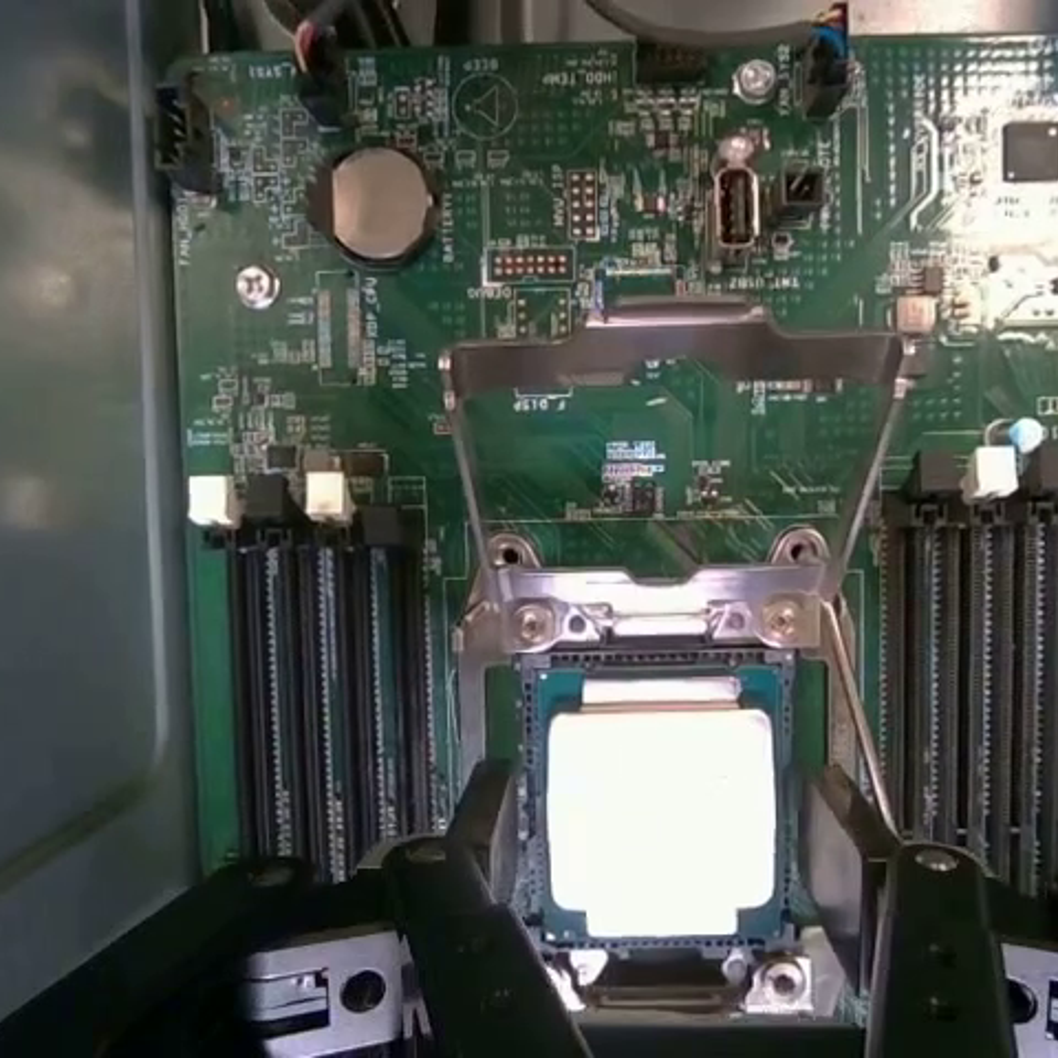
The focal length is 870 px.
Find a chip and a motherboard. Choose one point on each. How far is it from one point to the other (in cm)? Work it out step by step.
Chip: at (1030, 142), depth: about 16.0 cm
Motherboard: at (441, 270), depth: about 16.3 cm
Gap in the image plane: about 11.2 cm
Depth gap = 16.3 - 16.0 = 0.3 cm
Straight-line distance = sqrt(gap in the image plane^2 + depth gap^2) = sqrt(11.2^2 + 0.3^2) = 11.2 cm
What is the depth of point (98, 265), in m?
0.145
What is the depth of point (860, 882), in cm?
10.5
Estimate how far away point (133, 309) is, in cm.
15.6
